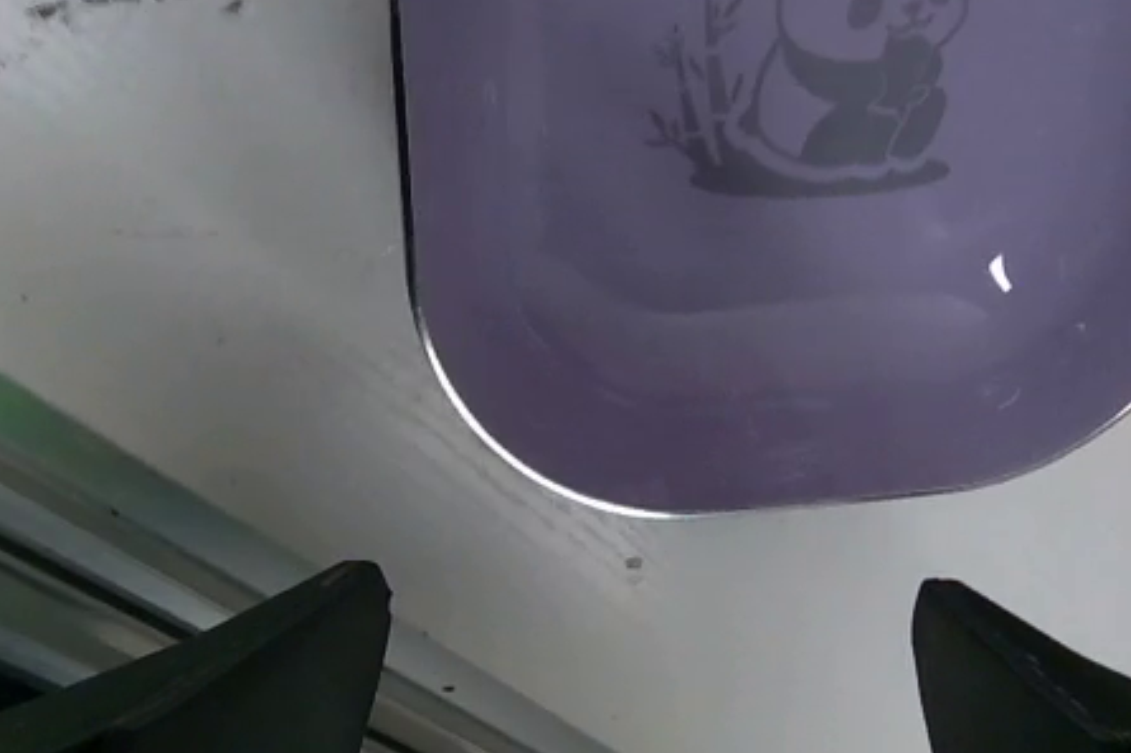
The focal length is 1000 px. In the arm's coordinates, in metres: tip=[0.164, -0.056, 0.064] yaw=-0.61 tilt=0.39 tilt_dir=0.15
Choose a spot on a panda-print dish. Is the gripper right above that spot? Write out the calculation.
Panda-print dish: at (833, 178)
Going straight down, the gripper lands at: (602, 478)
Error right in the picture ≈ 0.051 m
Error up in the picture ≈ 0.039 m
Picture right, in the arm's axes = (cos(yaw), sin(yaw)) = (cos(-0.61), sin(-0.61)) = (0.820, -0.573)
Picture up, in the arm's axes = (-sin(yaw), cos(yaw)) = (0.573, 0.820)
Move = error right × picture right + error up × picture up = 0.051 × (0.820, -0.573) + 0.039 × (0.573, 0.820) = (0.064, 0.003) m
Goal = tip + move = (0.164, -0.056) + (0.064, 0.003) = (0.228, -0.053) m
Distance to move = √(0.064² + 0.003²) = 0.064 m
Lined up (within 0.02 m)? 0.064 ≥ 0.02, so no
